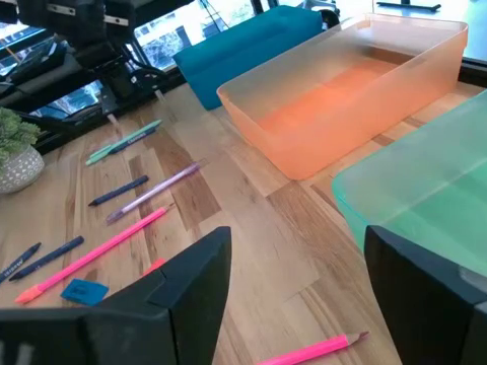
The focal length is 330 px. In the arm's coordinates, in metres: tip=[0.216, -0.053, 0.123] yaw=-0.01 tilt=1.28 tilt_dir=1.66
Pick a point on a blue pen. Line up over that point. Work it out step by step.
Blue pen: pixel (17, 263)
Spot straight below the gripper: below the image
Offset right in the image ~ -0.380 m
Offset up in the image ~ 0.176 m
Image right, in the arm's axes = (cos(yaw), sin(yaw)) = (cos(-0.01), sin(-0.01)) = (1.000, -0.010)
Image up, in the arm's axes = (-sin(yaw), cos(yaw)) = (0.010, 1.000)
Move = offset right * image right + offset up * image up = -0.380 * (1.000, -0.010) + 0.176 * (0.010, 1.000) = (-0.378, 0.180) m
Goal = tip + move = (0.216, -0.053) + (-0.378, 0.180) = (-0.162, 0.127) m
Length of the move = sqrt((-0.378)**2 + 0.180**2) = 0.419 m
Lined up to begin with (within 0.02 m)? 0.419 >= 0.02, so no
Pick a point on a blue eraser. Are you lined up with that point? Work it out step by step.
Blue eraser: pixel (85, 292)
Spot straight below the gripper: below the image
Offset right in the image ~ -0.246 m
Offset up in the image ~ 0.111 m
Image right, in the arm's axes = (cos(yaw), sin(yaw)) = (cos(-0.01), sin(-0.01)) = (1.000, -0.010)
Image up, in the arm's axes = (-sin(yaw), cos(yaw)) = (0.010, 1.000)
Move = offset right * image right + offset up * image up = -0.246 * (1.000, -0.010) + 0.111 * (0.010, 1.000) = (-0.245, 0.113) m
Goal = tip + move = (0.216, -0.053) + (-0.245, 0.113) = (-0.029, 0.060) m
Length of the move = sqrt((-0.245)**2 + 0.113**2) = 0.270 m
Lined up (within 0.02 m)? 0.270 >= 0.02, so no
